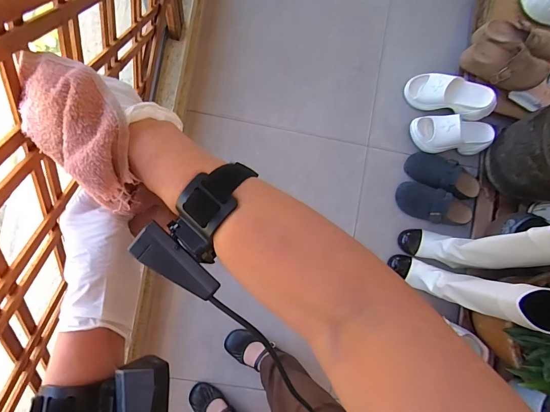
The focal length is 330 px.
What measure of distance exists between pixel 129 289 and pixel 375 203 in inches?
38.56

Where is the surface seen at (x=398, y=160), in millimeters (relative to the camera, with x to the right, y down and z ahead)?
(391, -148, 1109)

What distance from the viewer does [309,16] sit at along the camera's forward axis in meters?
1.029

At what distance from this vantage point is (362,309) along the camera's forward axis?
0.189 metres

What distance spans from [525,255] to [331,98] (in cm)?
65.7

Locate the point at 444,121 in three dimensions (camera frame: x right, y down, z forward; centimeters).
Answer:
(50.6, -25.6, 105.5)

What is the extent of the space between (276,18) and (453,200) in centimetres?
77.2

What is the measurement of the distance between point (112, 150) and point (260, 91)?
2.853 feet

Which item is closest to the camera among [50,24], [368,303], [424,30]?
[368,303]

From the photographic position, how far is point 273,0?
39.58 inches

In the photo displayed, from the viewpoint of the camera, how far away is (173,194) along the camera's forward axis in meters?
0.221

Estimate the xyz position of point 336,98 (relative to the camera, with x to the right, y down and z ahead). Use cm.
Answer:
(19.0, -34.2, 107.2)

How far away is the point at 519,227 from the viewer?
0.989 metres

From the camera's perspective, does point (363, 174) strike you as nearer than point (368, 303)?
No

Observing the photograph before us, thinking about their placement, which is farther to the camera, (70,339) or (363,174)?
(363,174)

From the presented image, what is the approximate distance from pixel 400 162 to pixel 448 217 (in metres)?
0.225

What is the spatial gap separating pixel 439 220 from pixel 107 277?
104.6cm

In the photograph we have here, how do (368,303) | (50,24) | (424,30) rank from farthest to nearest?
(424,30), (50,24), (368,303)

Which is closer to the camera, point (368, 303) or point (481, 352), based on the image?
point (368, 303)

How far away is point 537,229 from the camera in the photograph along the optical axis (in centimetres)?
78.0

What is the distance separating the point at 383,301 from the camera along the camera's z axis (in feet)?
0.624

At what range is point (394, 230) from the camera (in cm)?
111.2

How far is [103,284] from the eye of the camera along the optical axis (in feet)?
0.780
